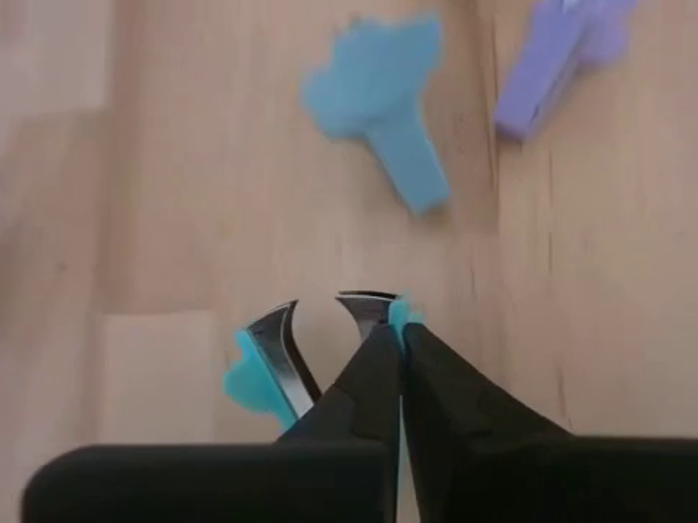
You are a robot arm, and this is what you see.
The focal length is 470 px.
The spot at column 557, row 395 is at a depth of 13.2 cm.
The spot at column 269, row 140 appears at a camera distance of 16.3 cm.
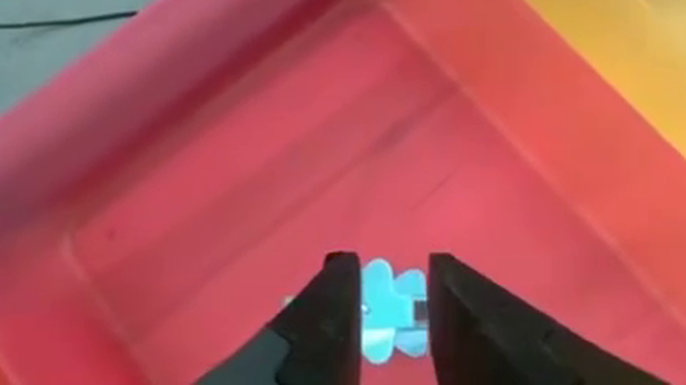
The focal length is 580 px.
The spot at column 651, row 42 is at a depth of 17.9 cm.
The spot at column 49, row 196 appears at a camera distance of 21.8 cm.
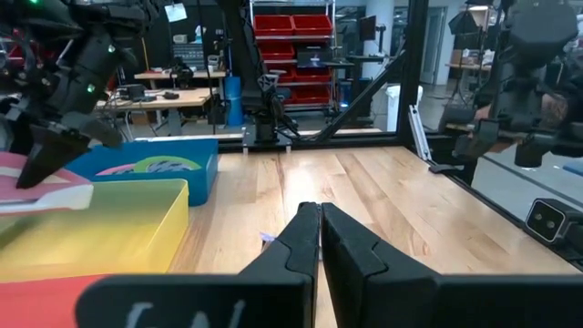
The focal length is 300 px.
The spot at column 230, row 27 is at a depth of 60.3 cm.
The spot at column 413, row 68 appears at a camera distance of 70.9 cm.
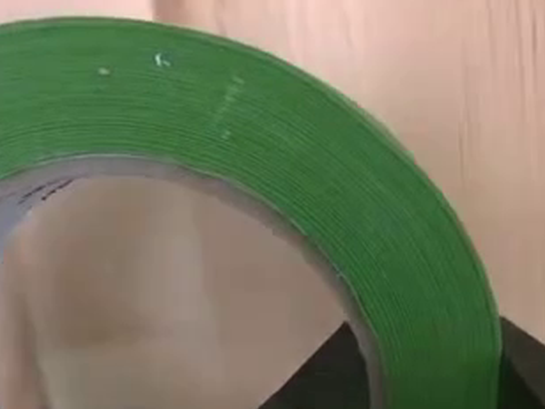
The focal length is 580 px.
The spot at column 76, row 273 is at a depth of 14.4 cm.
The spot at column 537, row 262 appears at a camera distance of 12.1 cm.
